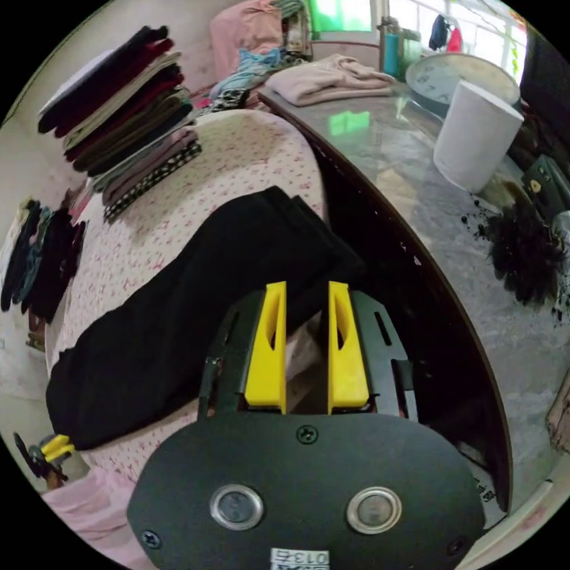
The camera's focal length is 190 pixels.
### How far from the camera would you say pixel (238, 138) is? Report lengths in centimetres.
55.7 cm

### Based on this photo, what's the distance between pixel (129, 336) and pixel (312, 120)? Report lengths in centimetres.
73.3 cm

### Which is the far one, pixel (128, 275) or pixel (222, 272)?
Pixel (128, 275)

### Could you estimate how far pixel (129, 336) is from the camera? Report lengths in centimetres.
35.6 cm

